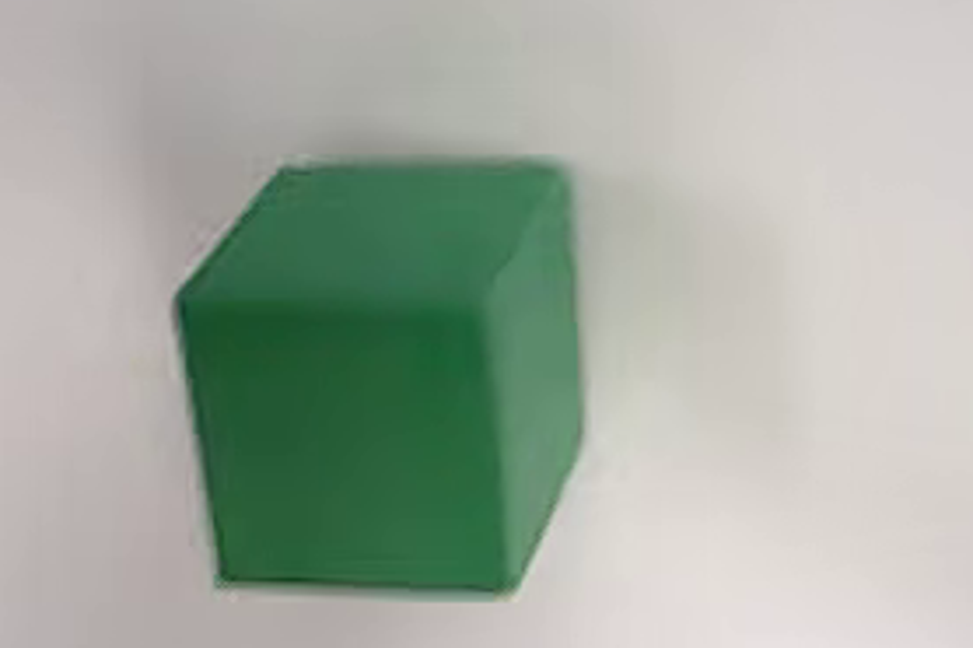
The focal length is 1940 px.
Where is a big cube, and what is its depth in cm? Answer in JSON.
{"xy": [379, 369], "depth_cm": 11.7}
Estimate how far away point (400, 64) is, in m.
0.129
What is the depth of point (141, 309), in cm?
14.4
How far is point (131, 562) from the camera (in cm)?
15.0
